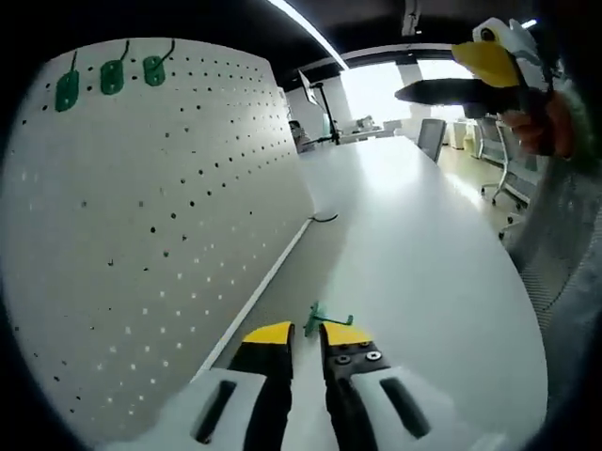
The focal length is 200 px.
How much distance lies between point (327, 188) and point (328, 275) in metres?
0.40

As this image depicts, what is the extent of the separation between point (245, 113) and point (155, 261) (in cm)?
23.1

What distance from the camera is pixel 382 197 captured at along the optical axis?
1.432 feet

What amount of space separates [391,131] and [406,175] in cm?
309.3

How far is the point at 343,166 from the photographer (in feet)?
2.73

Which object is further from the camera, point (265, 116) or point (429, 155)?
point (429, 155)

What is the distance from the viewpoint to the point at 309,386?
13.3cm

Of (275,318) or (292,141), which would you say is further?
(292,141)

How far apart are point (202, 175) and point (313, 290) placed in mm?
190

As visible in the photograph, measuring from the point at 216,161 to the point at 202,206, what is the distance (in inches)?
2.28

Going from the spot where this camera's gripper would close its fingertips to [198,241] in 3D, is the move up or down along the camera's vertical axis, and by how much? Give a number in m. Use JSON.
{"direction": "up", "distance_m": 0.038}

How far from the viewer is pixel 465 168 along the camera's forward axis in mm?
2628

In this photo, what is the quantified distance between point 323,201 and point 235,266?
33.8cm

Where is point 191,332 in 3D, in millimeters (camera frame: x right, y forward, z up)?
(-115, 159, -104)

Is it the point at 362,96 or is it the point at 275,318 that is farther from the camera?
the point at 362,96

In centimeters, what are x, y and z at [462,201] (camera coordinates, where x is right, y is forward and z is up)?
(32.7, 31.5, 5.9)

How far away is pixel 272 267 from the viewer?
0.30 metres

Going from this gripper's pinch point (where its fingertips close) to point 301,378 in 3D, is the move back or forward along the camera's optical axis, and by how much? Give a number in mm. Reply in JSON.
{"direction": "forward", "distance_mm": 18}

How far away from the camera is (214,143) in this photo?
20.2 cm

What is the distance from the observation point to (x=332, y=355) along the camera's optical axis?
66 millimetres

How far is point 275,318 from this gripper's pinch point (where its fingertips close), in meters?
0.11

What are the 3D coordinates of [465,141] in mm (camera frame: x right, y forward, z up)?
(4106, 3471, 2265)

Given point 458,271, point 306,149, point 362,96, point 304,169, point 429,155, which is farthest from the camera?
point 362,96

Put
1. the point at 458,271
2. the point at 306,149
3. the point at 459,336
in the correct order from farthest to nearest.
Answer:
1. the point at 306,149
2. the point at 458,271
3. the point at 459,336

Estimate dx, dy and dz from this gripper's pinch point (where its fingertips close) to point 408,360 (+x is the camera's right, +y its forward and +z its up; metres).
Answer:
(0.092, 0.002, -0.061)

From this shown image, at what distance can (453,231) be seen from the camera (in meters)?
0.25

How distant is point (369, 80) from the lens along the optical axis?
418.3 cm
